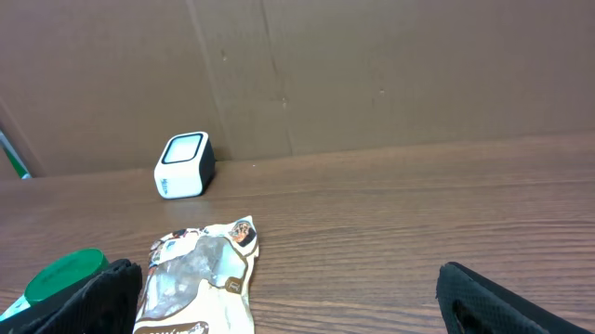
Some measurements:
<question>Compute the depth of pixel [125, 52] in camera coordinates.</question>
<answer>641 mm</answer>
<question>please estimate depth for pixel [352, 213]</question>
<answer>429 mm</answer>
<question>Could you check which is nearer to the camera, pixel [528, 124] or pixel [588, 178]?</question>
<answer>Pixel [588, 178]</answer>
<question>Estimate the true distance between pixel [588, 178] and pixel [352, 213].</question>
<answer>320 mm</answer>
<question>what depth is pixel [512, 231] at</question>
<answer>343 mm</answer>
